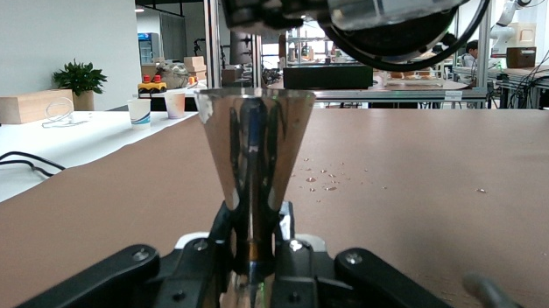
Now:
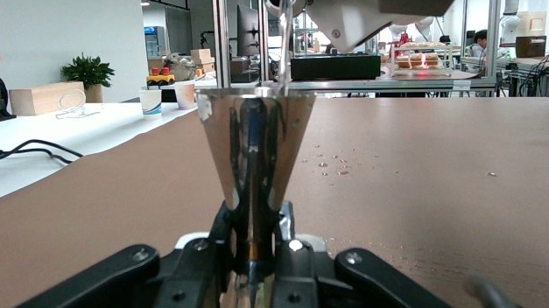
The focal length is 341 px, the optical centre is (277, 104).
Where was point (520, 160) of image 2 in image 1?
[510, 176]
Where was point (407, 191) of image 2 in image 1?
[395, 208]
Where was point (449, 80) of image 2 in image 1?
[441, 91]
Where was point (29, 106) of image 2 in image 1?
[15, 114]
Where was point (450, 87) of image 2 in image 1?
[442, 97]
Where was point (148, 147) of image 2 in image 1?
[134, 159]
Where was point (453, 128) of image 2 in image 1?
[443, 141]
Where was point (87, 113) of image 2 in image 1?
[74, 122]
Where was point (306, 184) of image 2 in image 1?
[293, 200]
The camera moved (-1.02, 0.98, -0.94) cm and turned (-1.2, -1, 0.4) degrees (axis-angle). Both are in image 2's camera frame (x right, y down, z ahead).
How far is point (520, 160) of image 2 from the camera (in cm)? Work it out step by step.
In image 1: (510, 176)
Lens distortion: small
Without the rotation = (510, 176) rotated by (1.2, 1, -0.4) degrees = (518, 168)
Shift in y = 168 - 160 = 8 px, too small to triangulate
Depth ≈ 53.9 cm
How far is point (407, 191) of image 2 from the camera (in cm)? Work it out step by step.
In image 1: (395, 208)
Lens distortion: small
Without the rotation = (395, 208) rotated by (1.2, 1, -0.4) degrees = (402, 200)
Shift in y = 200 - 191 = 9 px, too small to triangulate
Depth ≈ 44.3 cm
